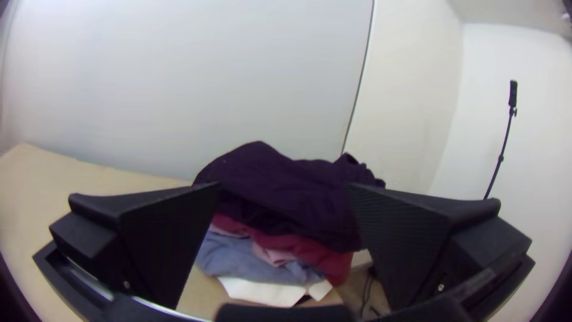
farther item, the spot at (451, 139) vs the spot at (245, 223): The spot at (451, 139).
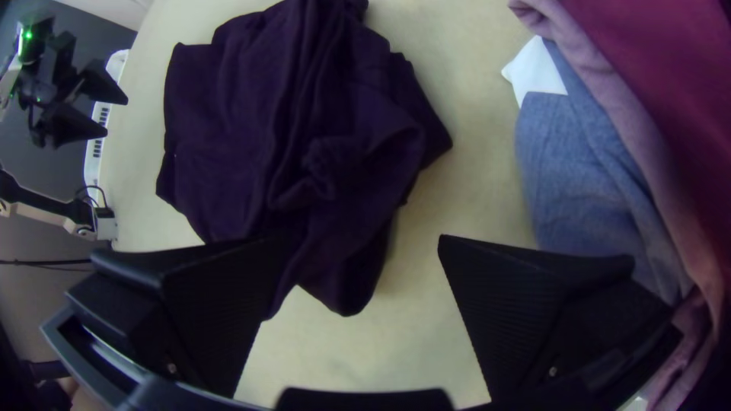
farther item, the spot at (279, 348) vs the spot at (413, 320): The spot at (279, 348).
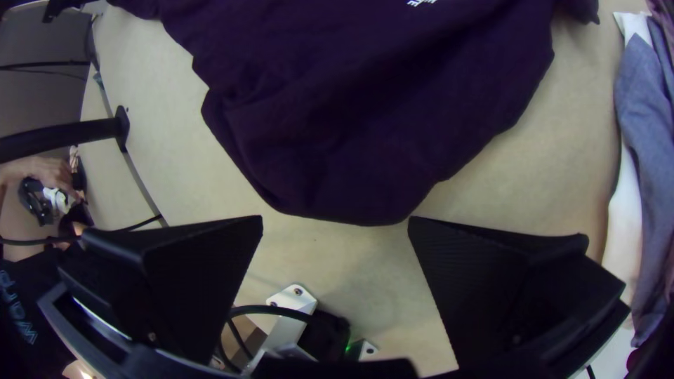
farther item, the spot at (262, 55) vs the spot at (166, 72): The spot at (166, 72).
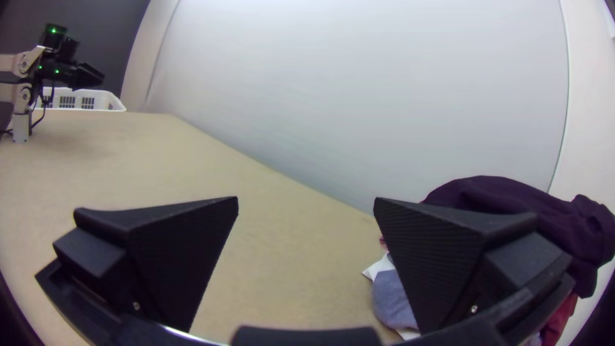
farther item, the spot at (218, 31) vs the spot at (191, 194): The spot at (218, 31).
